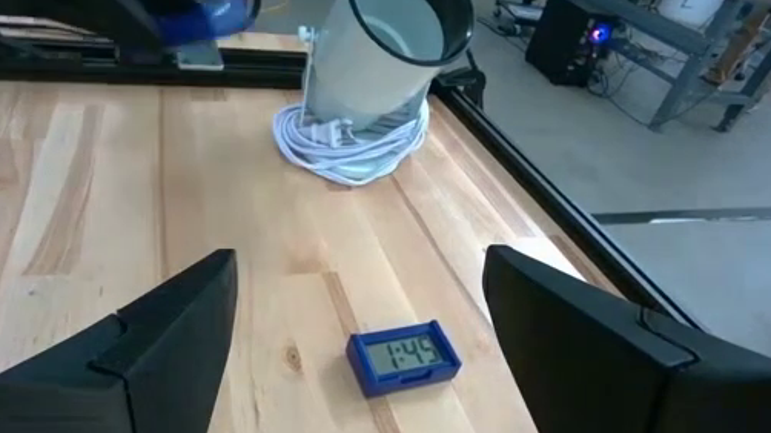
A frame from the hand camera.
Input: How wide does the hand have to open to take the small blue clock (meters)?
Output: 0.035
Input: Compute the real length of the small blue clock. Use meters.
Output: 0.064
